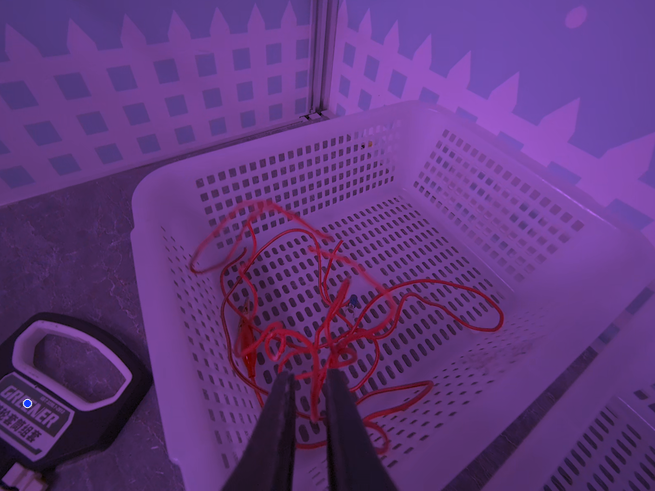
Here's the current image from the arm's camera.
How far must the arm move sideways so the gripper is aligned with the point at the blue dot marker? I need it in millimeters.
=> left by 209 millimeters
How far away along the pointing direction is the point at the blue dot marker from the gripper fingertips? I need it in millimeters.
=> 72 millimeters
